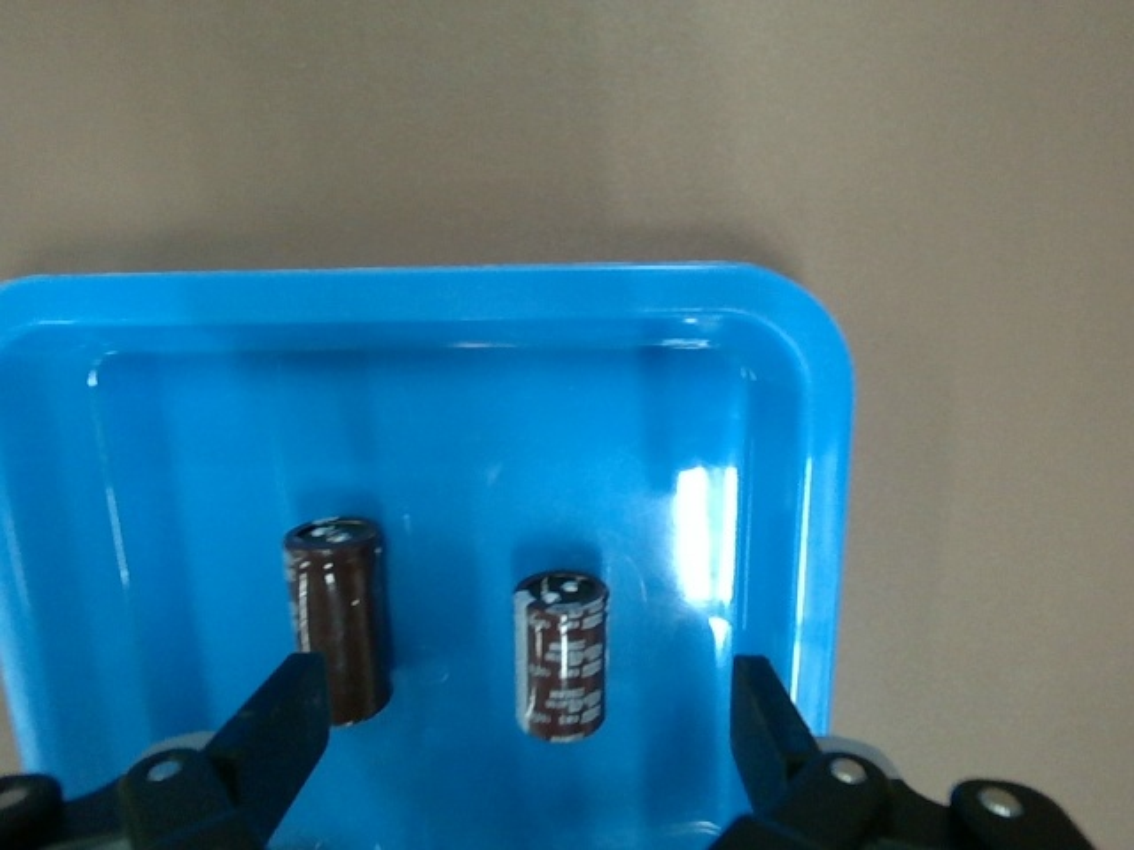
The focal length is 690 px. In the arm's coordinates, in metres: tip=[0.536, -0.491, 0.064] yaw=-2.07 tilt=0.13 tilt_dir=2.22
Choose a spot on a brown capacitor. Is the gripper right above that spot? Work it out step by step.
Brown capacitor: at (332, 553)
Going straight down, the gripper lands at: (546, 607)
Error right in the picture: about -0.065 m
Error up in the picture: about 0.017 m
Picture right, in the arm's axes = (cos(yaw), sin(yaw)) = (cos(-2.07), sin(-2.07)) = (-0.479, -0.878)
Picture up, in the arm's axes = (-sin(yaw), cos(yaw)) = (0.878, -0.479)
Move = error right * picture right + error up * picture up = -0.065 * (-0.479, -0.878) + 0.017 * (0.878, -0.479) = (0.046, 0.049) m
Goal = tip + move = (0.536, -0.491) + (0.046, 0.049) = (0.582, -0.442) m
Distance to move = sqrt(0.046^2 + 0.049^2) = 0.067 m
Lined up (within 0.02 m)? 0.067 >= 0.02, so no
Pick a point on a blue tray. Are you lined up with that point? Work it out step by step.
Blue tray: at (631, 424)
Going straight down, the gripper lands at: (546, 607)
Error right in the picture: about 0.027 m
Error up in the picture: about 0.051 m
Picture right, in the arm's axes = (cos(yaw), sin(yaw)) = (cos(-2.07), sin(-2.07)) = (-0.479, -0.878)
Picture up, in the arm's axes = (-sin(yaw), cos(yaw)) = (0.878, -0.479)
Move = error right * picture right + error up * picture up = 0.027 * (-0.479, -0.878) + 0.051 * (0.878, -0.479) = (0.032, -0.048) m
Goal = tip + move = (0.536, -0.491) + (0.032, -0.048) = (0.568, -0.539) m
Distance to move = sqrt(0.032^2 + (-0.048)^2) = 0.058 m
Lined up (within 0.02 m)? 0.058 >= 0.02, so no
